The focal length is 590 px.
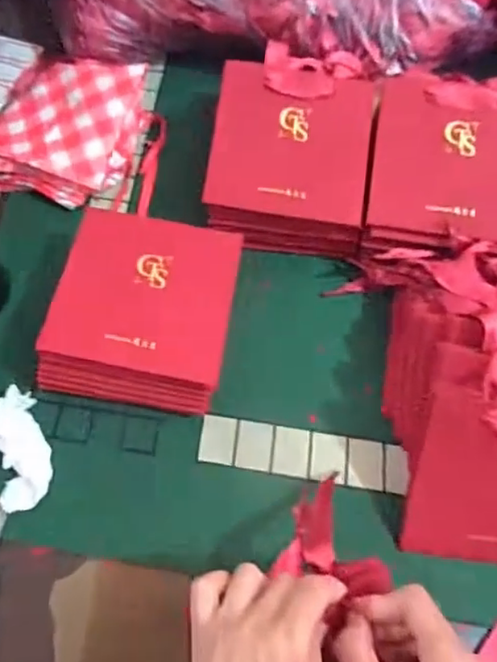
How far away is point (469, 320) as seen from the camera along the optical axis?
1.481 ft

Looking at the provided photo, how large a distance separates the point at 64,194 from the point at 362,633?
1.468 feet

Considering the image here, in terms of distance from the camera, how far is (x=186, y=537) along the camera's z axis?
1.568 ft

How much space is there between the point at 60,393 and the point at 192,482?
5.33 inches

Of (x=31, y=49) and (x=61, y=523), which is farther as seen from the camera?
(x=31, y=49)

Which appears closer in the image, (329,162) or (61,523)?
(61,523)

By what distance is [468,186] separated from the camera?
518mm

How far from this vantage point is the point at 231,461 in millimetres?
501

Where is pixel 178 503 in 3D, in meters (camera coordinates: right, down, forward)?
(-0.057, 0.138, 0.485)

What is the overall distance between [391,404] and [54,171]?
377 mm

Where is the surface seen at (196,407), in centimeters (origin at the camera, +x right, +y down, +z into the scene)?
(-4.3, 6.3, 49.1)

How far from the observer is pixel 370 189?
1.713 ft

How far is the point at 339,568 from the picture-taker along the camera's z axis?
416mm

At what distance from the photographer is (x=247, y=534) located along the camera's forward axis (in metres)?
0.483

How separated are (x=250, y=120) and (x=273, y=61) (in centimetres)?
6.3

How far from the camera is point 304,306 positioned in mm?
561

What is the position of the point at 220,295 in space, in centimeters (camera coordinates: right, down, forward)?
(-2.4, -3.0, 49.4)

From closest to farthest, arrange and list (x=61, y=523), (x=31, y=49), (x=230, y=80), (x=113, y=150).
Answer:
(x=61, y=523), (x=230, y=80), (x=113, y=150), (x=31, y=49)

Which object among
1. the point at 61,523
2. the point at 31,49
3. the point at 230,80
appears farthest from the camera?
the point at 31,49

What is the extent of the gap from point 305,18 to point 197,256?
0.968 feet

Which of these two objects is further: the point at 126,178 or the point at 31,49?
the point at 31,49

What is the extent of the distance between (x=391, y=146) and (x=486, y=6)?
280 millimetres

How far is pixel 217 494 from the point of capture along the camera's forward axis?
492 mm
